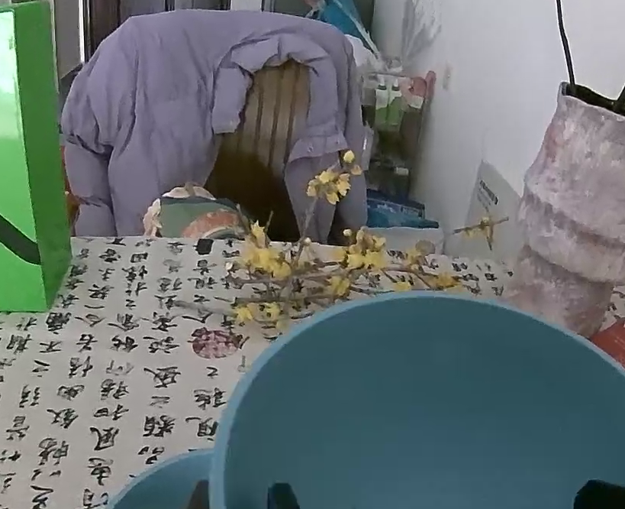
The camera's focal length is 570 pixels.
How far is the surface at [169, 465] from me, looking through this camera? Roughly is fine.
29 cm
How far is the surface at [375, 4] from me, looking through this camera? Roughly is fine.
293 cm
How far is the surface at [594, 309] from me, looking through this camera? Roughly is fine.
53 cm
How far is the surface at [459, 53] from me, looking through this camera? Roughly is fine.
182 cm
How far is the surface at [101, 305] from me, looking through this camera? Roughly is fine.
53 cm
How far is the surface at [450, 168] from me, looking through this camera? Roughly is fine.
188 cm
